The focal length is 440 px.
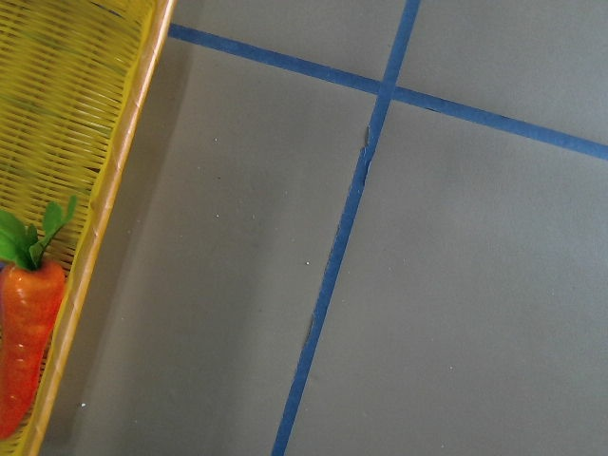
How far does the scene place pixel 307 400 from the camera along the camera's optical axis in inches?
13.53

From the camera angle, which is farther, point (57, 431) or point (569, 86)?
point (57, 431)

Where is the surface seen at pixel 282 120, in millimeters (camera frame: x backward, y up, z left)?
(-325, 79, 17)

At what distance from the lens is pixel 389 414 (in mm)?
342

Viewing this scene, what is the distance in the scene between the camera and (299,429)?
0.345 meters

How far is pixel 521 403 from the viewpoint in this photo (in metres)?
0.338

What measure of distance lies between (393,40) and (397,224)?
5.30 inches

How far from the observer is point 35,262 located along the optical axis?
0.295 meters

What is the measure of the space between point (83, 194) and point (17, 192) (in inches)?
2.00

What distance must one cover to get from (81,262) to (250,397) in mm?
163

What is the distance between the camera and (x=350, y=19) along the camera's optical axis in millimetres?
319

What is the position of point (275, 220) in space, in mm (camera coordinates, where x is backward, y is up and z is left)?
(-332, 4, 22)

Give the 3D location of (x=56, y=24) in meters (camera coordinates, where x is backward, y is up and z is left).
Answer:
(-0.319, 0.148, 0.181)

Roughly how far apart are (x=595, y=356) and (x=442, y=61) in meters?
0.251

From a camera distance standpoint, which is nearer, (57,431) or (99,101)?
(99,101)

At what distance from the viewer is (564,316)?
33.2 centimetres

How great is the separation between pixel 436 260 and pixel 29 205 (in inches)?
12.20

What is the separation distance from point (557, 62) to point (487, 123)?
0.065m

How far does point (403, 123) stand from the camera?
32.4 cm

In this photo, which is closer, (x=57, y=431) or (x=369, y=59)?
(x=369, y=59)

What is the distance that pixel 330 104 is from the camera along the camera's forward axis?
324mm
